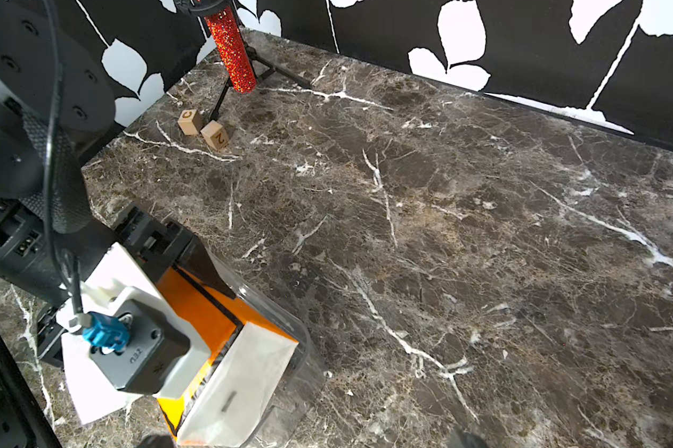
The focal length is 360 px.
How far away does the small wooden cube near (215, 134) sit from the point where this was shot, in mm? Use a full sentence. The range from the camera to the small wooden cube near (215, 134) is 605mm.
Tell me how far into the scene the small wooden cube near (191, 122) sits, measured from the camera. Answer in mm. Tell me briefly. The depth of the small wooden cube near (191, 122) is 632mm.
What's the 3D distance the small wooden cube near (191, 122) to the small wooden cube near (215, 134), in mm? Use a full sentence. A string stretched from the small wooden cube near (191, 122) to the small wooden cube near (215, 134) would measure 64mm.
